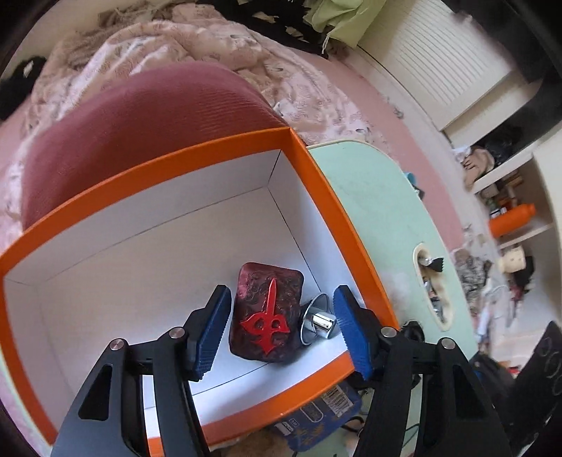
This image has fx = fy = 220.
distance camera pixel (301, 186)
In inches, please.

5.0

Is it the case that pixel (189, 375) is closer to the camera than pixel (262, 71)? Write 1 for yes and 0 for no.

1

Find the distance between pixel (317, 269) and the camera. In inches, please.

5.7

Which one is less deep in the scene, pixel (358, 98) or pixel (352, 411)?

pixel (352, 411)

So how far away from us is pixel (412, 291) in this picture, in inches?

7.1

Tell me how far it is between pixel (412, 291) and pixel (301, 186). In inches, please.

6.0

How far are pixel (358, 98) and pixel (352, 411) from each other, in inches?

31.6

